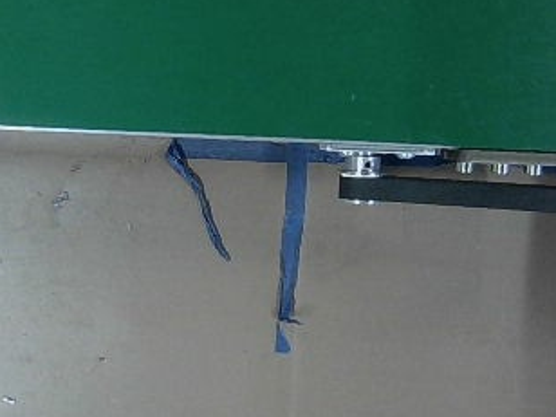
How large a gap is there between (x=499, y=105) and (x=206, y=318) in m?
0.175

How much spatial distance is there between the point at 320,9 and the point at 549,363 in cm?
22.1

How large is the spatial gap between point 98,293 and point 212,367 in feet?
0.228

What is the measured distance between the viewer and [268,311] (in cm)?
43.0

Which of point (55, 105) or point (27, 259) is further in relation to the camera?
point (27, 259)

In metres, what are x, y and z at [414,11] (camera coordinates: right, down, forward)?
(0.055, -0.080, 0.350)

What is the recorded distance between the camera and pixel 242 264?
0.426 metres

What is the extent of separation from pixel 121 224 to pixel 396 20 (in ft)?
0.549

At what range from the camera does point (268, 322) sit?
43.0 centimetres

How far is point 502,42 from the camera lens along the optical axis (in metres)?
0.354

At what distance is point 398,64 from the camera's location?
35.1cm

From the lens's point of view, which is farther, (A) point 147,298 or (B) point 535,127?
(A) point 147,298

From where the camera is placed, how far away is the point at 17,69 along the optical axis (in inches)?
13.33

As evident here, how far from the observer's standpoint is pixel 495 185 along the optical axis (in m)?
0.371

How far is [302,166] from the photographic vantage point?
1.389 ft

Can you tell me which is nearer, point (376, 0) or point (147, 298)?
point (376, 0)

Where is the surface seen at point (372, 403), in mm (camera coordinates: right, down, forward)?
(47, 99, 439)

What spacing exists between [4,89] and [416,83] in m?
0.170

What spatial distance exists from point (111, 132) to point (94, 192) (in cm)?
7.7

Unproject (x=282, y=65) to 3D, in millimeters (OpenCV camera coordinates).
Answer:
(2, -59, 348)

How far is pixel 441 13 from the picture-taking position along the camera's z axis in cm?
35.1
